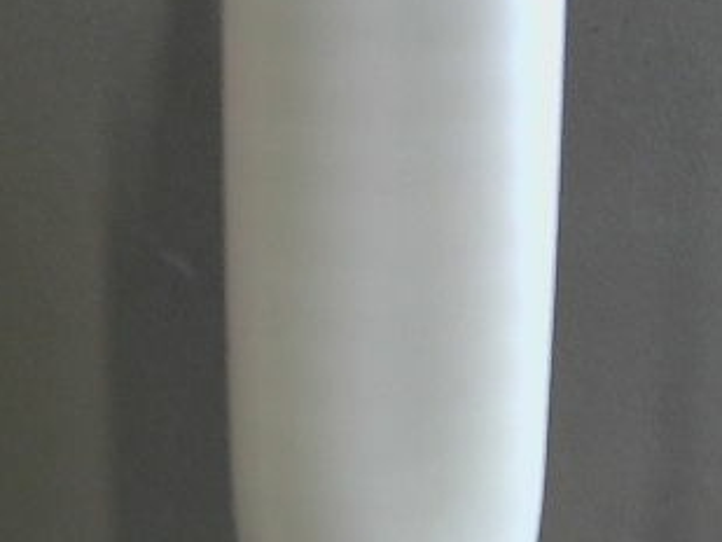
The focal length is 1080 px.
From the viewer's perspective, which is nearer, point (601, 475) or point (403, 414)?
point (403, 414)

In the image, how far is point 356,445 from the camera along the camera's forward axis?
104mm

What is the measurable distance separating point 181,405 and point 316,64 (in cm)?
12.8

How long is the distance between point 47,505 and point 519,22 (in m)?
0.156

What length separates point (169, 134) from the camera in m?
0.215

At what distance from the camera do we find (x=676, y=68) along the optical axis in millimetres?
217

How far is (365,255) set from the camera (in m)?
0.103

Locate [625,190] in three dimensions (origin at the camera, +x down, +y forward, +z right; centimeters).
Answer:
(-1.6, 21.8, 5.2)

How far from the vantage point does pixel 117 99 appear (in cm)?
21.5

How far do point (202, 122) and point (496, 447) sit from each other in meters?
0.125

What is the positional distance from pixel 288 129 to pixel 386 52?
0.47 inches

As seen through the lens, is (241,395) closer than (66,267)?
Yes

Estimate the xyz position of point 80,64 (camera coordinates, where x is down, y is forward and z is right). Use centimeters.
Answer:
(-4.1, 21.4, -5.6)

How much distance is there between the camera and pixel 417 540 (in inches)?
4.14

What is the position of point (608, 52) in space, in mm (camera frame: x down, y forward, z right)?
(-43, 217, 48)

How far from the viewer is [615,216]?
0.717 feet

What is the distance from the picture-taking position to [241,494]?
112 mm

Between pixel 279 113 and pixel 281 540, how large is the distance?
4.3cm

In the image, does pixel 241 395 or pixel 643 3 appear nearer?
pixel 241 395

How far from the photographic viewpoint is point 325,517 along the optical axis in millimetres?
105

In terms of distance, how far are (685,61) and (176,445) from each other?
127 millimetres
